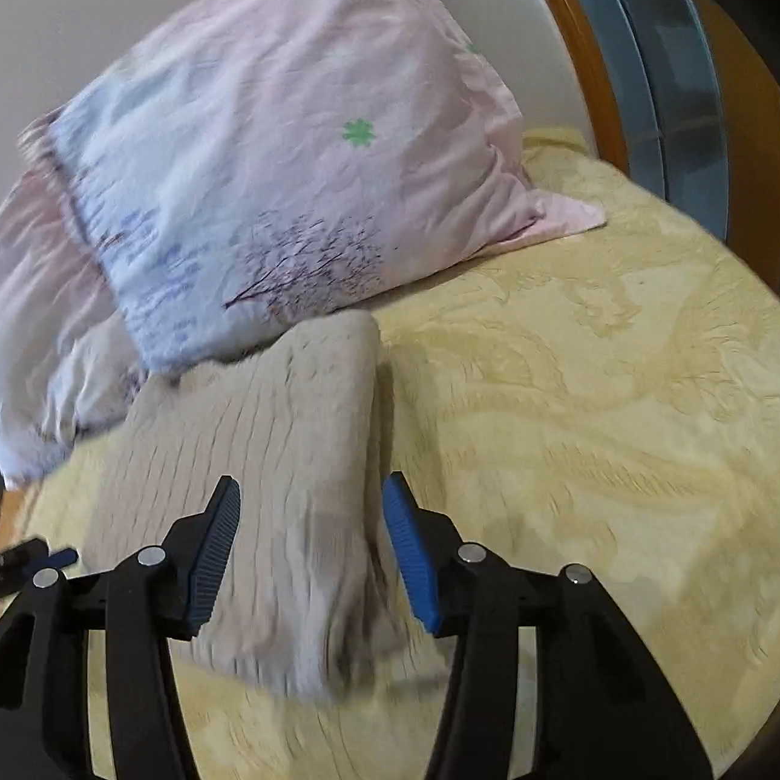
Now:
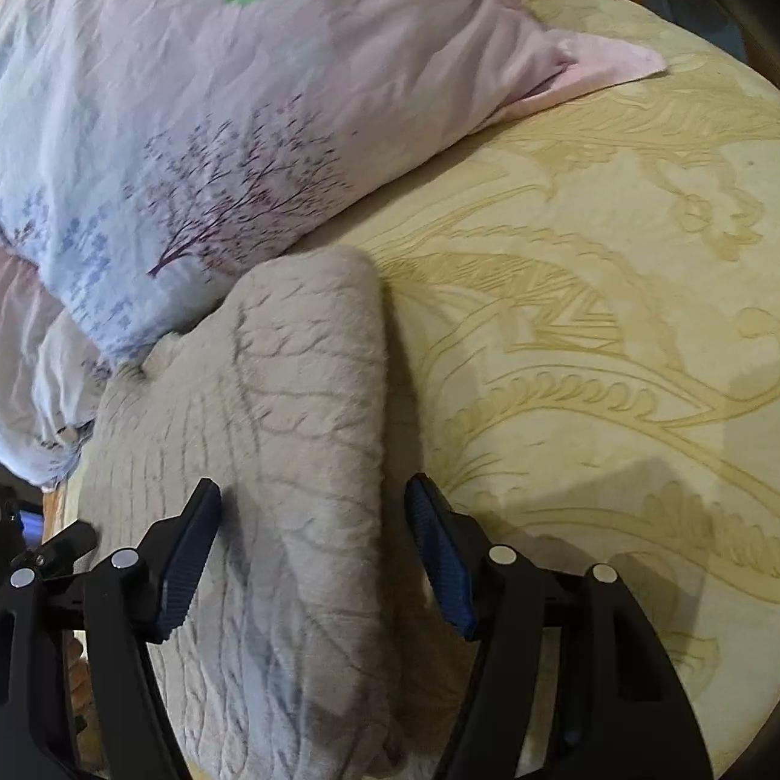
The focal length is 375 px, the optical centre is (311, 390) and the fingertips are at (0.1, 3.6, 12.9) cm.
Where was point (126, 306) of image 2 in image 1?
[190, 325]
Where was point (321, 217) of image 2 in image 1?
[357, 297]
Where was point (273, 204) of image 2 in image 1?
[332, 281]
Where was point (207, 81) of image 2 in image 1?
[319, 187]
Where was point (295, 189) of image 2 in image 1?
[349, 274]
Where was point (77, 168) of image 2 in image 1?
[199, 207]
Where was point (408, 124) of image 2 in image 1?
[427, 248]
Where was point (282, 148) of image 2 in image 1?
[350, 246]
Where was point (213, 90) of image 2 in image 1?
[321, 195]
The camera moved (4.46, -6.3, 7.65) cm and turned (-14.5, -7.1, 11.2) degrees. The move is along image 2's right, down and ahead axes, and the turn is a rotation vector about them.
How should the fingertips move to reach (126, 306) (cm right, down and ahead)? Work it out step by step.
Match in image 1: (190, 325)
Lens distortion: too large to triangulate
Estimated depth ≈ 24.2 cm
Right of the camera ≈ -13.4 cm
Down from the camera ≈ -6.1 cm
Offset = (right, down, depth) − fingertips = (-13.4, -6.1, 24.2) − (0.1, 3.6, 12.9) = (-13.5, -9.7, 11.3) cm
Between the fingers? no
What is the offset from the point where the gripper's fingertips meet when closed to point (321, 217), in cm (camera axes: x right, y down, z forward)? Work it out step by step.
Match in image 1: (357, 297)
Lens distortion: small
Without the rotation = (357, 297) rotated by (14.5, 7.1, -11.2) degrees = (381, 171)
Disparity in x = 381 − 321 = 60 px
Pixels from centre = 381 − 311 = 70 px
Depth = (focal length × move right − pixels from centre × move ahead) / disparity = (375 × 4.46 − 70 × 7.65) / 60 = (1672.5 − 535.5) / 60 = 1137 / 60 = 18.9 cm
Right of the camera ≈ 0.5 cm
Down from the camera ≈ -9.4 cm
Offset = (right, down, depth) − fingertips = (0.5, -9.4, 18.9) − (0.1, 3.6, 12.9) = (0.4, -13.0, 6.0) cm
Between the fingers? no
